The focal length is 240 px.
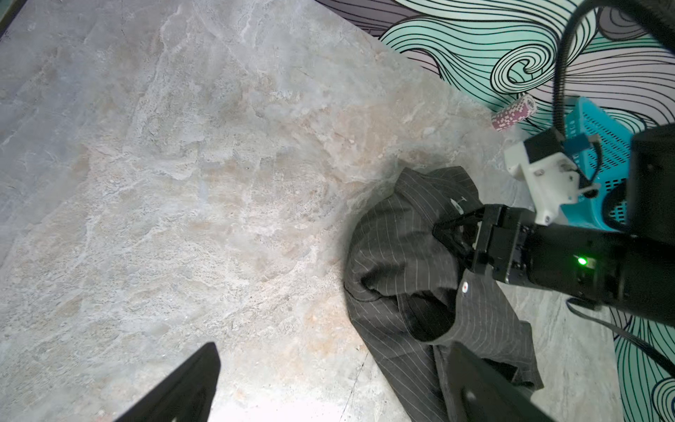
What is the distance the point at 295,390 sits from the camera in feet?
0.907

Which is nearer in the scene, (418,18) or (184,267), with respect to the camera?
(184,267)

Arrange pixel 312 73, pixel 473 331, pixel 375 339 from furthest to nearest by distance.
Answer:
pixel 312 73
pixel 375 339
pixel 473 331

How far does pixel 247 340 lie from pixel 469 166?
473 millimetres

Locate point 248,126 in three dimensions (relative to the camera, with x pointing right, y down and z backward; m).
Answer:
(-0.112, -0.113, -0.314)

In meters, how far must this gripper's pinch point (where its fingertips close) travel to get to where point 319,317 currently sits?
0.219

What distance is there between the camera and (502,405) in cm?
6.5

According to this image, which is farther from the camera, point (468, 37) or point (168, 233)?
point (468, 37)

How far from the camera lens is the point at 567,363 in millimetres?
470

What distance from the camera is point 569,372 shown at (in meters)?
0.468

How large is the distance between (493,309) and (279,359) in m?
0.268

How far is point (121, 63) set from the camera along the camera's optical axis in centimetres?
27.2

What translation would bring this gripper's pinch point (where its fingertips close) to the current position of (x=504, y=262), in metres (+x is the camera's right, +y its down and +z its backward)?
(0.159, -0.012, -0.123)

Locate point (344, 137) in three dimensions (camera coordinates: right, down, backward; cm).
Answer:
(1.8, -11.6, -36.8)

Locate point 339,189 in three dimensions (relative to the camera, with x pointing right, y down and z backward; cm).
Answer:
(1.0, -3.7, -34.8)

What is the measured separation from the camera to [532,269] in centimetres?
21.5

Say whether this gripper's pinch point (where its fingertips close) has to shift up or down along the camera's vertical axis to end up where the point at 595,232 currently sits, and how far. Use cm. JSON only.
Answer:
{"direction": "up", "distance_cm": 3.9}

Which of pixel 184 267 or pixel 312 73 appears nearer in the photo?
pixel 184 267

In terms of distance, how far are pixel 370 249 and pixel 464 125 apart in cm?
37.0

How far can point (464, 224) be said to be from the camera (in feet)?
0.962

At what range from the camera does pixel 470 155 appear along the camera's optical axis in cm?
47.5

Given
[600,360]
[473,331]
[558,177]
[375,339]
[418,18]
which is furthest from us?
[600,360]

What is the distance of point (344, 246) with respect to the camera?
331mm

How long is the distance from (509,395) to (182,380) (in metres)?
0.095

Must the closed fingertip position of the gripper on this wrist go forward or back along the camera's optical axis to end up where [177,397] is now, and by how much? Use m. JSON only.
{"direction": "back", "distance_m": 0.026}

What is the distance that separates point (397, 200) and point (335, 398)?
24.4 centimetres

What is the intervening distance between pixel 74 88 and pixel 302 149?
0.249m
